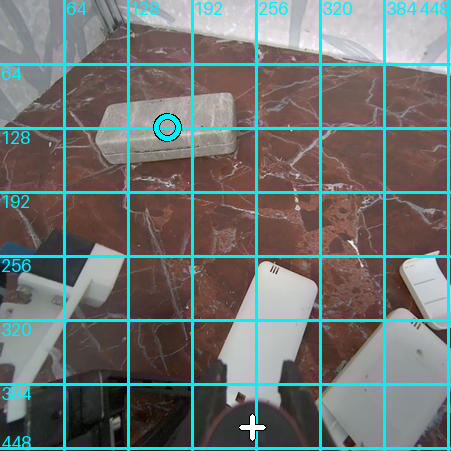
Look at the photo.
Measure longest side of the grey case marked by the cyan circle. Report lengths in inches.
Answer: 6.4
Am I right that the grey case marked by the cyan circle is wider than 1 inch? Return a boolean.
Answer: true
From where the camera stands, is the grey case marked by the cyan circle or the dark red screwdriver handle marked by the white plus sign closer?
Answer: dark red screwdriver handle
